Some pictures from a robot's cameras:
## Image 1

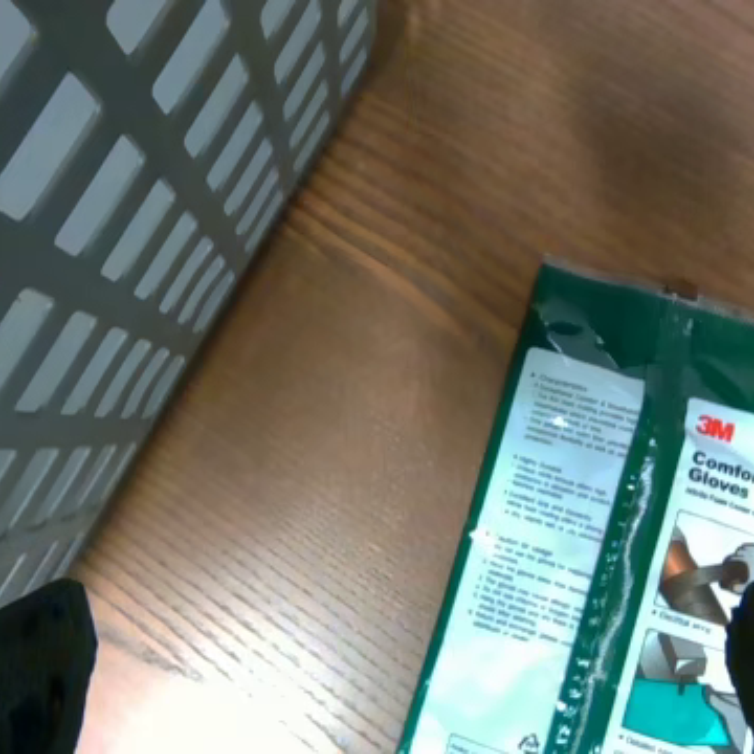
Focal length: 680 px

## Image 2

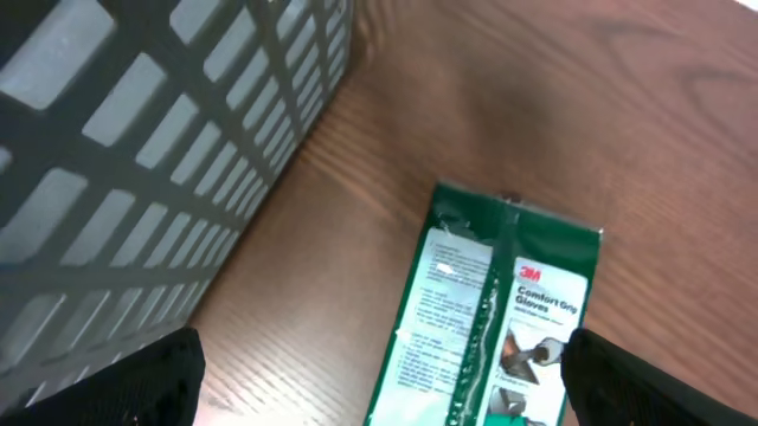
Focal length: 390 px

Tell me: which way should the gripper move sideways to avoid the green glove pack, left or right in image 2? left
